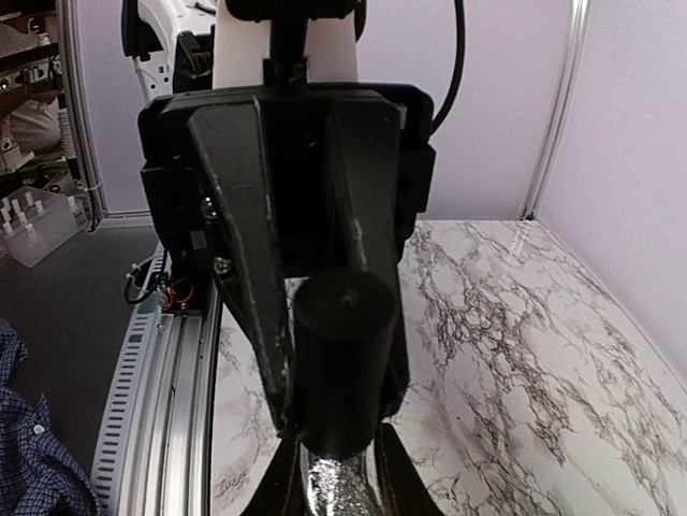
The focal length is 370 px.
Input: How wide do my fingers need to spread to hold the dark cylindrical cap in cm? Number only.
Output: 1.4
